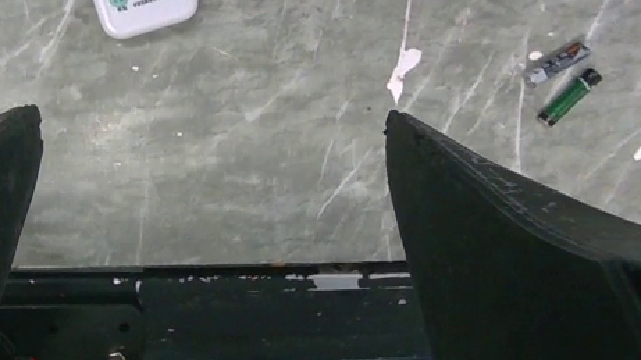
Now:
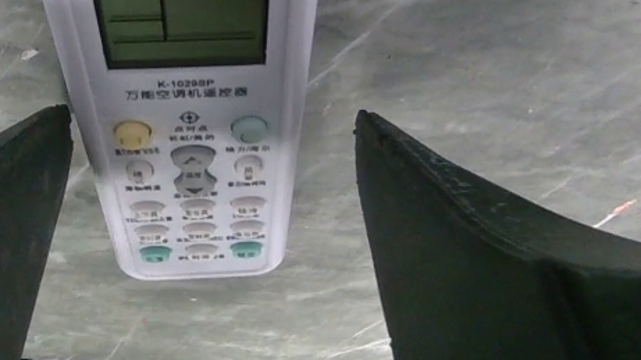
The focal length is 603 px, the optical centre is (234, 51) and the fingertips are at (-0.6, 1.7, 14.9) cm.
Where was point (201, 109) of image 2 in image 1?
out of view
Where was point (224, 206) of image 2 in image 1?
out of view
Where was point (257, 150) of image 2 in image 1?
out of view
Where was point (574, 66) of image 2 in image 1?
out of view
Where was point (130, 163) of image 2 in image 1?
out of view
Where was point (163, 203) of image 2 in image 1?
out of view
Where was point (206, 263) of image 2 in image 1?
[152, 7]
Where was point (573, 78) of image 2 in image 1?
out of view
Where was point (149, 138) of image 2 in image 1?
out of view
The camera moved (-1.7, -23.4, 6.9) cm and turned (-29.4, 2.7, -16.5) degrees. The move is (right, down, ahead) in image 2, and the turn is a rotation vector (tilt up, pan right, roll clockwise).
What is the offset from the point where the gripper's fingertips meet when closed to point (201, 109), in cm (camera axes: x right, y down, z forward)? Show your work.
Same point in image 1: out of view, so can't triangulate
Depth ~ 12.5 cm
Right of the camera = (x - centre x) * depth / focal length = (201 - 234) * 12.5 / 603 = -0.7 cm
Down from the camera = (y - centre y) * depth / focal length = (109 - 51) * 12.5 / 603 = 1.2 cm
Offset = (right, down, depth) - fingertips = (-0.7, 1.2, 12.5) - (-0.6, 1.7, 14.9) = (-0.1, -0.5, -2.4) cm
Would closing now pinch that exact spot? no
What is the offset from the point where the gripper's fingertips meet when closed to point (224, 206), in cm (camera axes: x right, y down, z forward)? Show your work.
Same point in image 1: out of view, so can't triangulate
Depth ~ 15.1 cm
Right of the camera = (x - centre x) * depth / focal length = (224 - 234) * 15.1 / 603 = -0.3 cm
Down from the camera = (y - centre y) * depth / focal length = (206 - 51) * 15.1 / 603 = 3.9 cm
Offset = (right, down, depth) - fingertips = (-0.3, 3.9, 15.1) - (-0.6, 1.7, 14.9) = (0.3, 2.2, 0.2) cm
Would closing now pinch that exact spot? maybe
